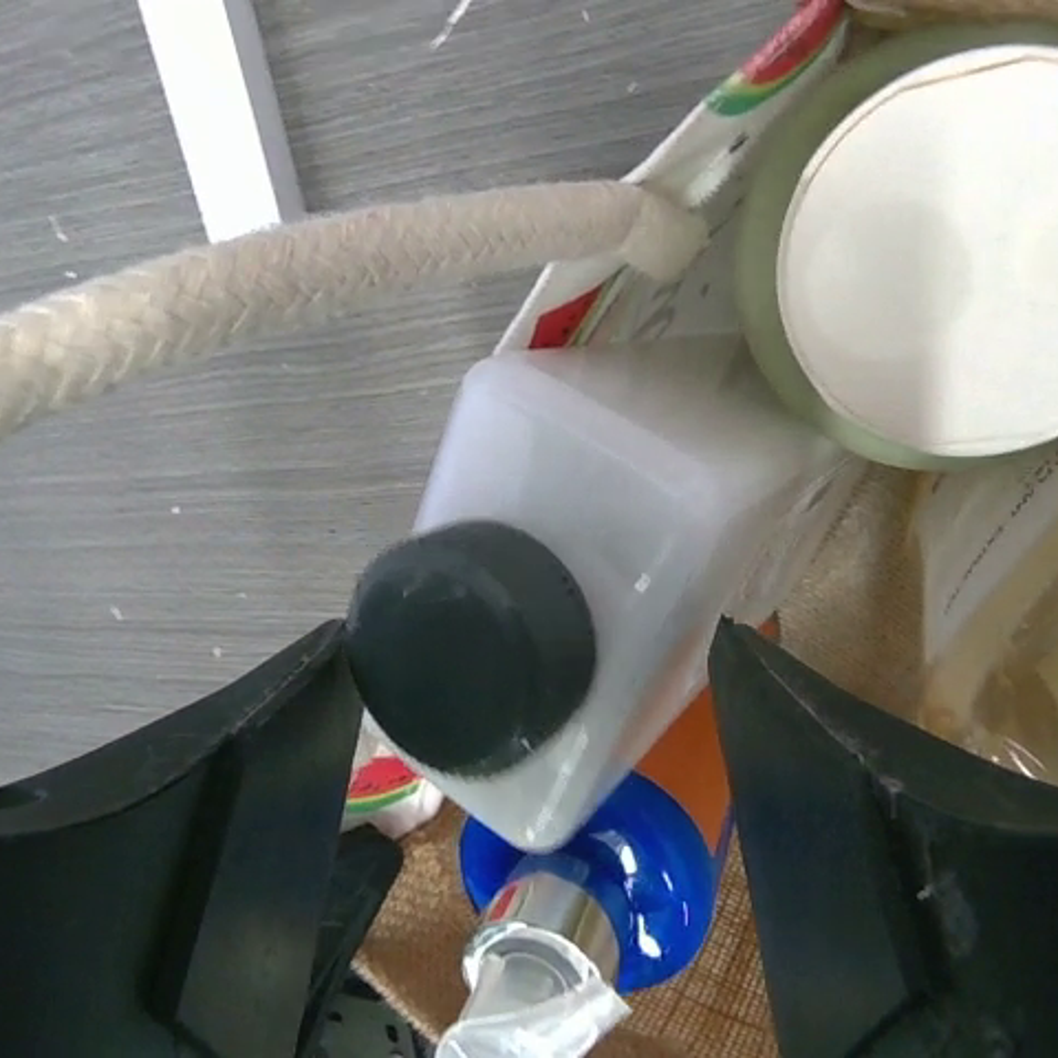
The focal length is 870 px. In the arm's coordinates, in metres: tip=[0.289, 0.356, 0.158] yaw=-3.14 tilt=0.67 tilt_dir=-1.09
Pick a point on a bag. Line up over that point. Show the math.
Bag: at (849, 618)
Where the gripper would land: (537, 642)
Error right in the picture ≈ 0.051 m
Error up in the picture ≈ -0.044 m (measured parallel to the ground, though from here the point appears above the landing spot)
Picture right, in the arm's axes = (cos(yaw), sin(yaw)) = (cos(-3.14), sin(-3.14)) = (-1.000, -0.002)
Picture up, in the arm's axes = (-sin(yaw), cos(yaw)) = (0.002, -1.000)
Move = error right × picture right + error up × picture up = 0.051 × (-1.000, -0.002) + (-0.044) × (0.002, -1.000) = (-0.051, 0.044) m
New position = tip + move = (0.289, 0.356) + (-0.051, 0.044) = (0.238, 0.400) m
Distance to move = √((-0.051)² + 0.044²) = 0.067 m
Lined up before moving (within 0.02 m)? 0.067 ≥ 0.02, so no
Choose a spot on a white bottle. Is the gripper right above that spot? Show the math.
White bottle: at (622, 497)
Where the gripper would land: (537, 642)
Error right in the picture ≈ 0.019 m
Error up in the picture ≈ 0.031 m
Picture right, in the arm's axes = (cos(yaw), sin(yaw)) = (cos(-3.14), sin(-3.14)) = (-1.000, -0.002)
Picture up, in the arm's axes = (-sin(yaw), cos(yaw)) = (0.002, -1.000)
Move = error right × picture right + error up × picture up = 0.019 × (-1.000, -0.002) + 0.031 × (0.002, -1.000) = (-0.019, -0.031) m
New position = tip + move = (0.289, 0.356) + (-0.019, -0.031) = (0.270, 0.325) m
Distance to move = √((-0.019)² + (-0.031)²) = 0.036 m
Lined up (within 0.02 m)? 0.036 ≥ 0.02, so no
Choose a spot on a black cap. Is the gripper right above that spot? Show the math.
Black cap: at (470, 638)
Where the gripper would land: (537, 642)
Error right in the picture ≈ 0.002 m
Error up in the picture ≈ 0.014 m
Picture right, in the arm's axes = (cos(yaw), sin(yaw)) = (cos(-3.14), sin(-3.14)) = (-1.000, -0.002)
Picture up, in the arm's axes = (-sin(yaw), cos(yaw)) = (0.002, -1.000)
Move = error right × picture right + error up × picture up = 0.002 × (-1.000, -0.002) + 0.014 × (0.002, -1.000) = (-0.002, -0.014) m
New position = tip + move = (0.289, 0.356) + (-0.002, -0.014) = (0.287, 0.342) m
Distance to move = √((-0.002)² + (-0.014)²) = 0.014 m
Lined up (within 0.02 m)? 0.014 < 0.02, so yes
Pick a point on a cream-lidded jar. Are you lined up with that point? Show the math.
Cream-lidded jar: at (981, 230)
Where the gripper would land: (537, 642)
Error right in the picture ≈ 0.060 m
Error up in the picture ≈ 0.065 m
Picture right, in the arm's axes = (cos(yaw), sin(yaw)) = (cos(-3.14), sin(-3.14)) = (-1.000, -0.002)
Picture up, in the arm's axes = (-sin(yaw), cos(yaw)) = (0.002, -1.000)
Move = error right × picture right + error up × picture up = 0.060 × (-1.000, -0.002) + 0.065 × (0.002, -1.000) = (-0.060, -0.065) m
New position = tip + move = (0.289, 0.356) + (-0.060, -0.065) = (0.229, 0.291) m
Distance to move = √((-0.060)² + (-0.065)²) = 0.088 m
Lined up (within 0.02 m)? 0.088 ≥ 0.02, so no
